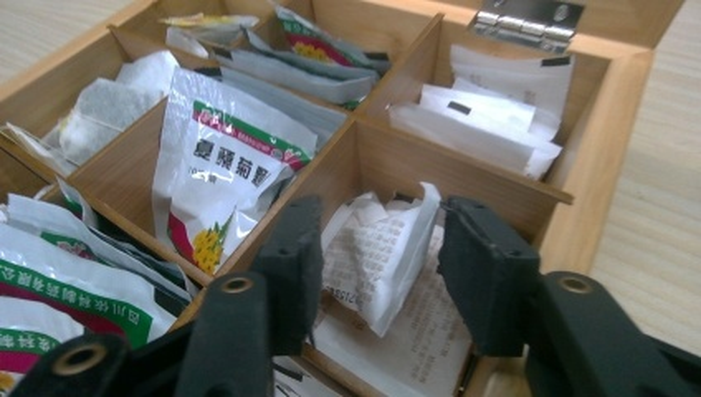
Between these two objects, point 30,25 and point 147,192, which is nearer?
point 147,192

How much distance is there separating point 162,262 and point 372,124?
0.076 meters

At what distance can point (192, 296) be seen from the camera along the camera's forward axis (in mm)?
92

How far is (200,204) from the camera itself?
138mm

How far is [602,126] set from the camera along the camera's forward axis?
111 mm

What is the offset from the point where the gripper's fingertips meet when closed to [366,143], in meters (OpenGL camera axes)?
(-0.003, 0.026, -0.016)

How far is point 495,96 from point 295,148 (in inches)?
3.78

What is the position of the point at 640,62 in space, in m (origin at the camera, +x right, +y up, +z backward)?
(0.103, 0.048, -0.126)

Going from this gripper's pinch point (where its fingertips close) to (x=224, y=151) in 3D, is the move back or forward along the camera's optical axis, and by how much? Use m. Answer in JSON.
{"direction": "forward", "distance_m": 0.021}

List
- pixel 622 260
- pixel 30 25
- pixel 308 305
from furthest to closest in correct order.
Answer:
pixel 30 25 → pixel 622 260 → pixel 308 305

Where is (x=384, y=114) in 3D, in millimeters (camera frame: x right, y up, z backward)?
(12, 29, -127)

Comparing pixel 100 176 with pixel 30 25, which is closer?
pixel 100 176

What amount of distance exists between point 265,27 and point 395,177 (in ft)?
0.304

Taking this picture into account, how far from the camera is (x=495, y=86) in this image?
15.7 centimetres

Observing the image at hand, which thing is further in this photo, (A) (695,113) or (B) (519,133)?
(A) (695,113)

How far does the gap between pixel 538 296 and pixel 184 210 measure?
4.93 inches

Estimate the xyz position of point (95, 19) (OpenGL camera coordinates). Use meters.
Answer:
(-0.234, 0.165, -0.327)

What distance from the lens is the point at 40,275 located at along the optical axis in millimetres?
100

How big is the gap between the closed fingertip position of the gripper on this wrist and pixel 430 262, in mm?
25

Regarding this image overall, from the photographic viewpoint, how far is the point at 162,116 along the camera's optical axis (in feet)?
0.451

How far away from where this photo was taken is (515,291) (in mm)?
67

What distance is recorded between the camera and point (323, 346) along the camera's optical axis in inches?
4.55

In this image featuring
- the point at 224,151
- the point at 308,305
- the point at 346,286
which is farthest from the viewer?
the point at 224,151

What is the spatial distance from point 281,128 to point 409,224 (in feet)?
0.175

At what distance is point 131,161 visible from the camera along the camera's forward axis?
133 mm

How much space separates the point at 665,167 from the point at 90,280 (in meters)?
0.258

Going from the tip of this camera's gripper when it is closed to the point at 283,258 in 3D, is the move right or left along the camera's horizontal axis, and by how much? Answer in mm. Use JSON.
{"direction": "left", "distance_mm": 21}
